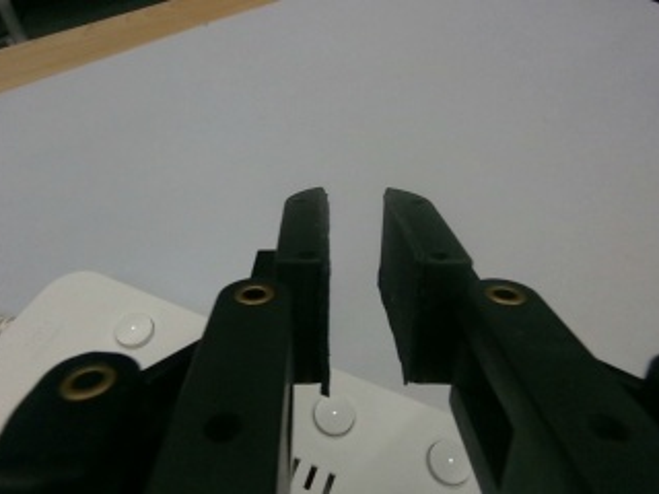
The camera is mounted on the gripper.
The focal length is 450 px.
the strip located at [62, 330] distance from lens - 7 in
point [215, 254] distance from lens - 9 in
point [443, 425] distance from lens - 6 in
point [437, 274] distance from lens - 3 in
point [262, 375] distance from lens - 2 in
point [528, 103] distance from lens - 14 in
